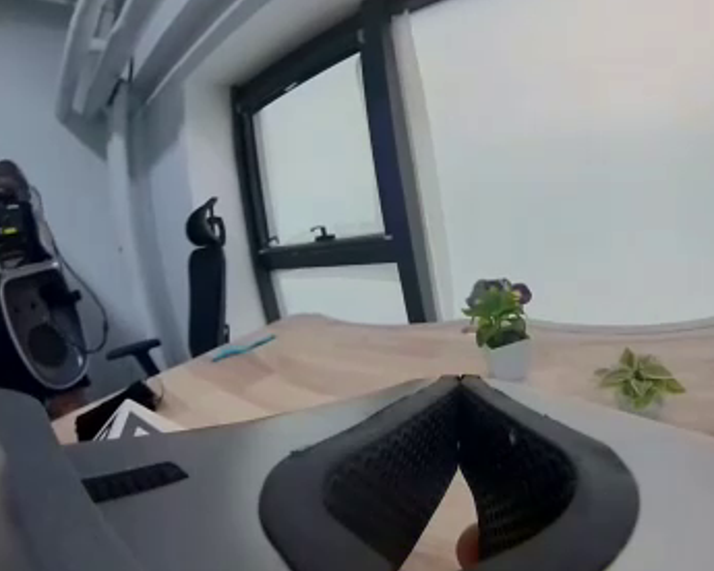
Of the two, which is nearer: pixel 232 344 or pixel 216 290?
pixel 232 344

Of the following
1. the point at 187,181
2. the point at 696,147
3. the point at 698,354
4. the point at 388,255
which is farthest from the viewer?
the point at 187,181

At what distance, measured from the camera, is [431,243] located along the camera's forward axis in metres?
1.05

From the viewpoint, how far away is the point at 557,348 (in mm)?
464

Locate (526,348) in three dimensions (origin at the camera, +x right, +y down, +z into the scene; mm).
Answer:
(239, 100, 411)

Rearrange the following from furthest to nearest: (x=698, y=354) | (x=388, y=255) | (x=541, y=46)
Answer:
(x=388, y=255) → (x=541, y=46) → (x=698, y=354)

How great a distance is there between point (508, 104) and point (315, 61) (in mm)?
806

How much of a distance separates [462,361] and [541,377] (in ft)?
0.49

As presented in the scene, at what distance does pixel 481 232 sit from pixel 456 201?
0.13 m

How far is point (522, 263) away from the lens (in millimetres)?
880

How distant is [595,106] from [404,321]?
0.96 m

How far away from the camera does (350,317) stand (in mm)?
1369

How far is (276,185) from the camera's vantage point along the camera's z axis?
1489 mm

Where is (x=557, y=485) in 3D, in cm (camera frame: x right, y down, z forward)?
(4.4, 5.1, 6.1)

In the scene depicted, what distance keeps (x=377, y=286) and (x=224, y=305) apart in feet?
1.79

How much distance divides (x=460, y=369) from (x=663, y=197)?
2.401 ft

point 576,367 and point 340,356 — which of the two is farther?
point 340,356

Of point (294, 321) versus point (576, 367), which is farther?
point (294, 321)

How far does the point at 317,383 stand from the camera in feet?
1.95

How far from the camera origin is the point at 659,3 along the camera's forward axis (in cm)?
35.7

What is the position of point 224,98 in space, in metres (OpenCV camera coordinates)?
(-0.712, -0.882, 1.423)

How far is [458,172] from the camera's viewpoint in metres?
0.92

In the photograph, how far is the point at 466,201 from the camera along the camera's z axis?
0.94 m
